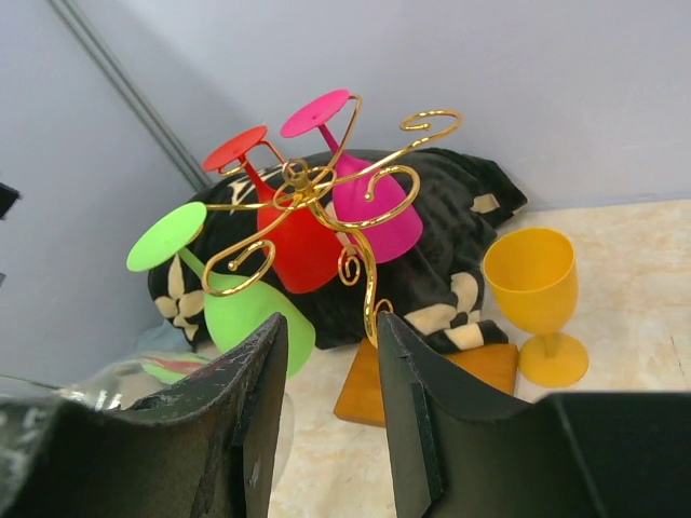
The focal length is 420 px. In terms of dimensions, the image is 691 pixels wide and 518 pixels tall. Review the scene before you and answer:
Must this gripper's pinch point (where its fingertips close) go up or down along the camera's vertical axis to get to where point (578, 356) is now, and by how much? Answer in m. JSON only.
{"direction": "down", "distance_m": 0.086}

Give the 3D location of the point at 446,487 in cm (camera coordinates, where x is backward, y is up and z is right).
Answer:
(-6.5, -3.5, 1.6)

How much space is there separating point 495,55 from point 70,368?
2.878 feet

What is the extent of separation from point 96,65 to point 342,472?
85.7 cm

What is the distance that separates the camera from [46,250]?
748mm

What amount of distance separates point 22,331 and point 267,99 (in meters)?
0.585

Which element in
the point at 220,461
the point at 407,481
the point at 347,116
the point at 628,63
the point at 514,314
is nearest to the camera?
the point at 220,461

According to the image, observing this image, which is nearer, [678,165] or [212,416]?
[212,416]

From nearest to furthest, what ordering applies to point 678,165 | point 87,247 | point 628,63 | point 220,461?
point 220,461, point 628,63, point 678,165, point 87,247

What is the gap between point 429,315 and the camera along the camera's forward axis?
1.685 ft

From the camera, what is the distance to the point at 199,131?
0.894 m

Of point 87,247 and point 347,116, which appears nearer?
point 347,116

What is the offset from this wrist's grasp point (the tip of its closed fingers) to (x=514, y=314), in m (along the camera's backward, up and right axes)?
(-0.254, -0.029, 0.165)

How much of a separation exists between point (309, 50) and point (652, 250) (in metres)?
0.563

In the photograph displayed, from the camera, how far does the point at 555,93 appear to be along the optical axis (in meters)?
0.554

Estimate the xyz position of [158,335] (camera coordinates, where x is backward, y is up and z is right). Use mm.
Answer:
(-837, -144, -372)

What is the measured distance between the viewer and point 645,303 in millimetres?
484

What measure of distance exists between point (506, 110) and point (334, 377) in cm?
45.3

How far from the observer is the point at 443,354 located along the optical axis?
52.0cm

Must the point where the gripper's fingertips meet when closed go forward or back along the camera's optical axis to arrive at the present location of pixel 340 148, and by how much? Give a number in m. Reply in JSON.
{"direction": "forward", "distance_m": 0.236}

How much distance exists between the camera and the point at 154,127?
89.7 cm

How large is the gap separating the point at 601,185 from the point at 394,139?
323 millimetres

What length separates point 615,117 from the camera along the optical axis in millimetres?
543

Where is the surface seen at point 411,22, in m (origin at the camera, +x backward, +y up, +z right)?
(-0.567, 0.325, 0.090)

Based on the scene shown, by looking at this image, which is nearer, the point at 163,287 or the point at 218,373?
the point at 218,373

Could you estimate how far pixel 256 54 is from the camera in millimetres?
702

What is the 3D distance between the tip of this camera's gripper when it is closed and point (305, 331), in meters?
0.284
